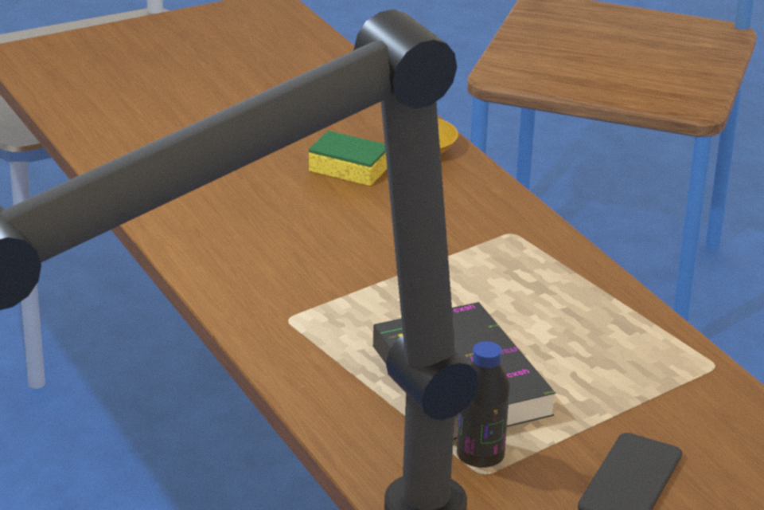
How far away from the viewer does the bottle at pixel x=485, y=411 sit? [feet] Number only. 6.7
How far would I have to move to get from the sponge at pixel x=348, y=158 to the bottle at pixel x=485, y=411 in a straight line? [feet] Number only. 2.1
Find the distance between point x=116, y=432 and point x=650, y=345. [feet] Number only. 3.8
